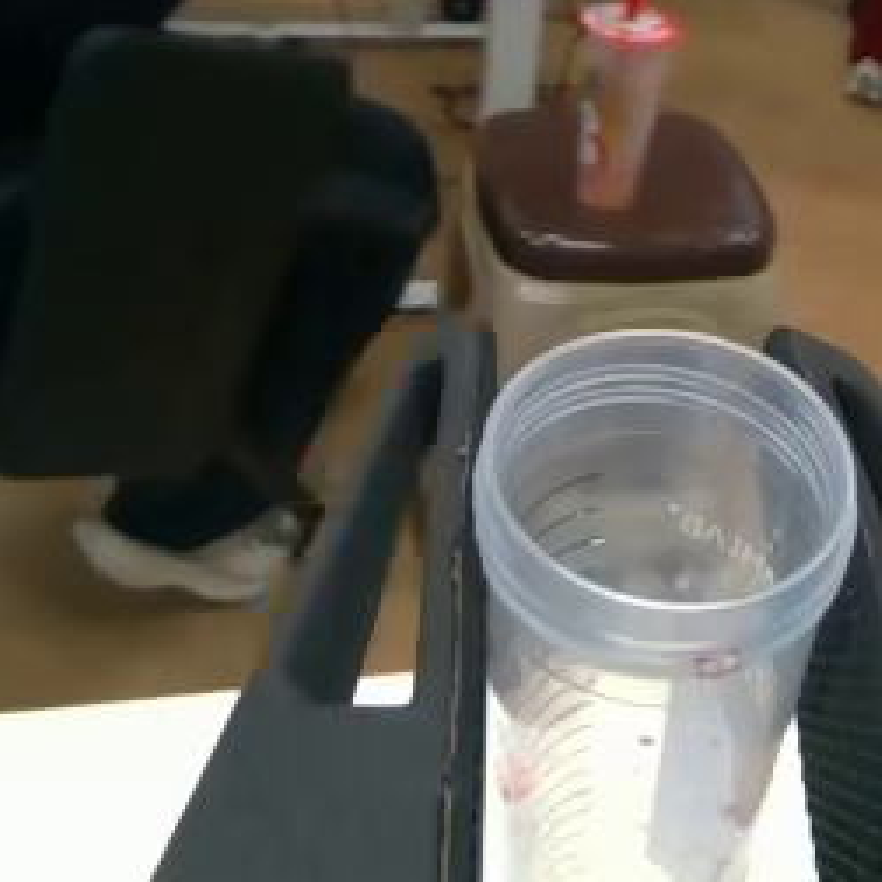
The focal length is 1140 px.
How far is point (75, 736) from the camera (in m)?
0.364
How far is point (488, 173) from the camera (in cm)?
113.9
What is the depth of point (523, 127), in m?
1.193
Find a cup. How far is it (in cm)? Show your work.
Location: (631, 36)
Opposite edges: (623, 209), (630, 13)
Size in pixels = √((630 - 623)² + (209 - 13)²) = 196 px
Physical size ≈ 18.2 cm
Distance from the camera = focal length × physical size / size in pixels = 1140 × 18.2 / 196 = 105.9 cm
